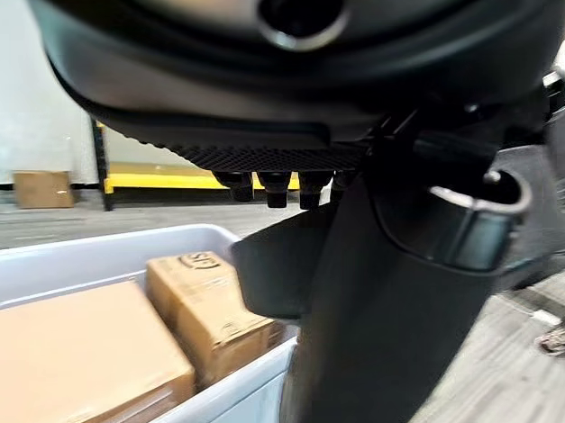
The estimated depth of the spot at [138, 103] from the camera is 54 mm.
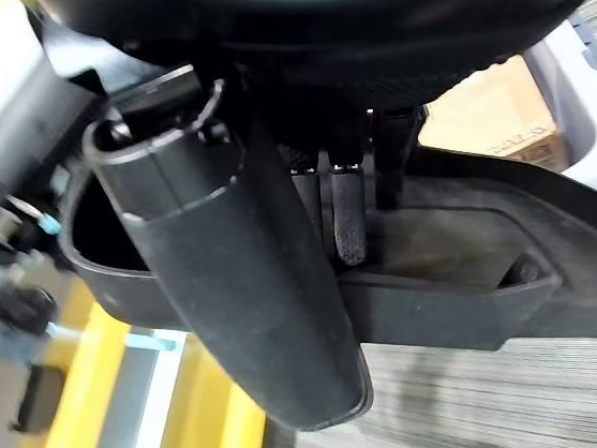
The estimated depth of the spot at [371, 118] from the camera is 98 mm.
